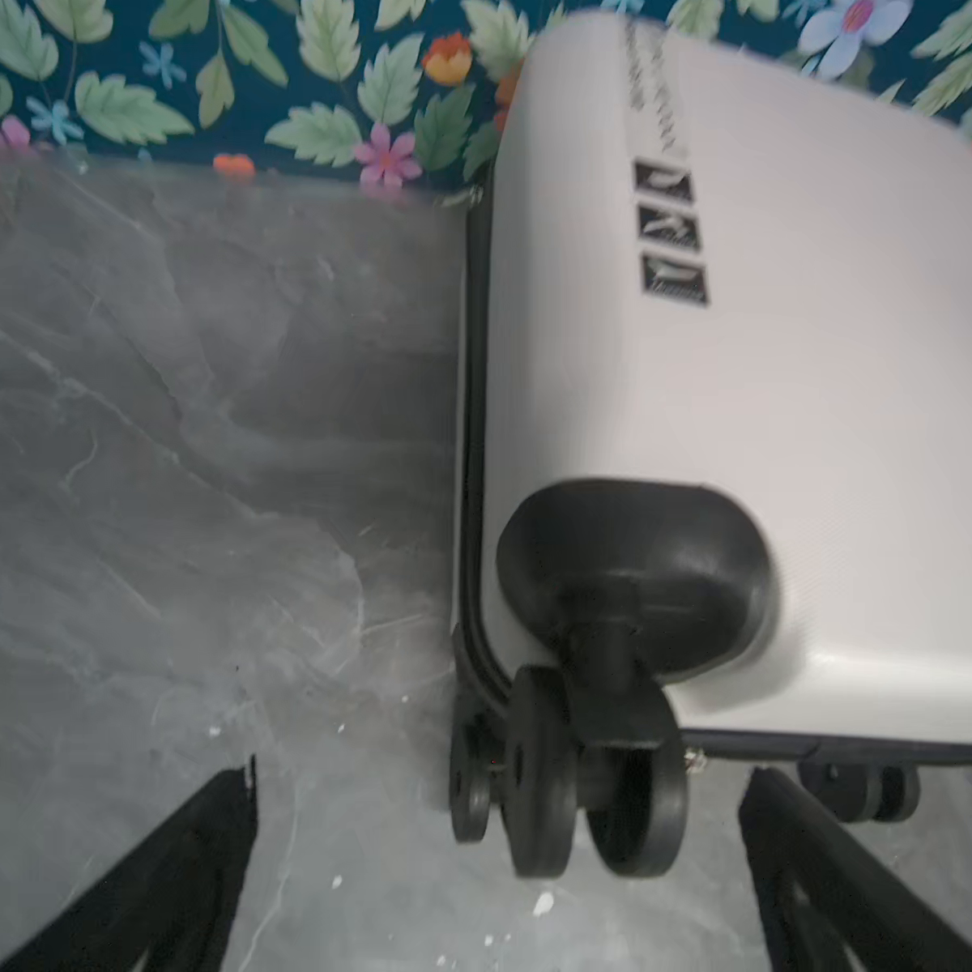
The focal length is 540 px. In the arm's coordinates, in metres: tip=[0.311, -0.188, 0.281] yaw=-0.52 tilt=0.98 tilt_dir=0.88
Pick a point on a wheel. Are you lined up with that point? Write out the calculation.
Wheel: at (539, 747)
Going straight down, the gripper lands at: (393, 804)
Offset right in the picture: about 0.022 m
Offset up in the picture: about 0.012 m
Picture right, in the arm's axes = (cos(yaw), sin(yaw)) = (cos(-0.52), sin(-0.52)) = (0.868, -0.497)
Picture up, in the arm's axes = (-sin(yaw), cos(yaw)) = (0.497, 0.868)
Move = offset right * picture right + offset up * picture up = 0.022 * (0.868, -0.497) + 0.012 * (0.497, 0.868) = (0.025, -0.001) m
New position = tip + move = (0.311, -0.188) + (0.025, -0.001) = (0.336, -0.189) m
Distance to move = sqrt(0.025^2 + (-0.001)^2) = 0.025 m
Lined up (within 0.02 m)? 0.025 >= 0.02, so no
